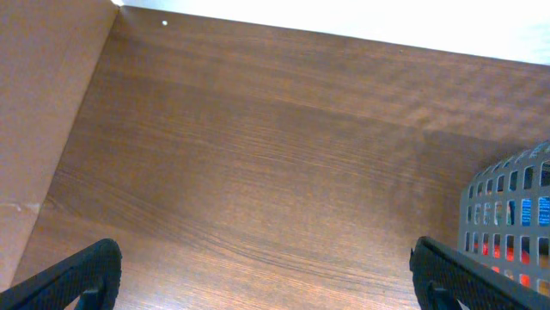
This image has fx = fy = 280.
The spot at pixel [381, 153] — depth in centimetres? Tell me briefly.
Around 45.9 cm.
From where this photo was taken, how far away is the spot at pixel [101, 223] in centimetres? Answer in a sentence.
That's 48.1 cm.
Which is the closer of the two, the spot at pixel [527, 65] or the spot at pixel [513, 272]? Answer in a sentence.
That's the spot at pixel [513, 272].
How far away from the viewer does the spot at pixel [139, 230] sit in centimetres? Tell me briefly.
Somewhere near 47.1 cm.
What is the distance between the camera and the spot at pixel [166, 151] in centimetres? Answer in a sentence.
I'd say 49.8 cm.
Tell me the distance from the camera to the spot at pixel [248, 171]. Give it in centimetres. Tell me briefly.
Roughly 47.5 cm from the viewpoint.
